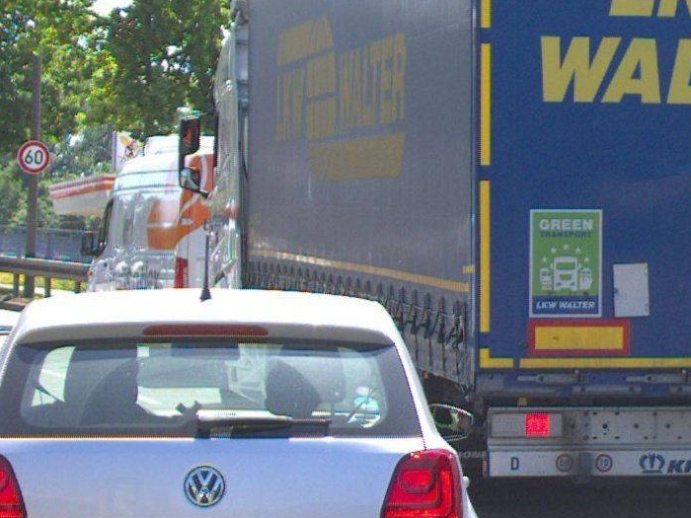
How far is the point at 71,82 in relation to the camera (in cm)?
6267

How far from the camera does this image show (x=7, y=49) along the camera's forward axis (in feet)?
216

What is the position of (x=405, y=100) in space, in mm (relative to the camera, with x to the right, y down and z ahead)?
(394, -1046, 22374)

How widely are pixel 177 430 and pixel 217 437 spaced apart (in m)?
1.59

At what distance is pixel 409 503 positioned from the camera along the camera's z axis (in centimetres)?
939

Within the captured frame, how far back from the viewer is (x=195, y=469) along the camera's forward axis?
9.42 meters

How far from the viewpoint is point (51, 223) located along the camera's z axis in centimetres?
7536

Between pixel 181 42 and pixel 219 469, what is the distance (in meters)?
46.6

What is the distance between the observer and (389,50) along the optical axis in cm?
2342

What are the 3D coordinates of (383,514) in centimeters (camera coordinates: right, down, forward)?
(11, 71, 952)

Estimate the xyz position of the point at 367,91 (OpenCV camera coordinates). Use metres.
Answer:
(0.16, -1.21, 24.44)

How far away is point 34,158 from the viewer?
205 ft

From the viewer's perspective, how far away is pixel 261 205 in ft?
107

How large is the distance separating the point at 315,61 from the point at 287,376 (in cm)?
1868

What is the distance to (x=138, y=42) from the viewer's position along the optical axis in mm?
55395
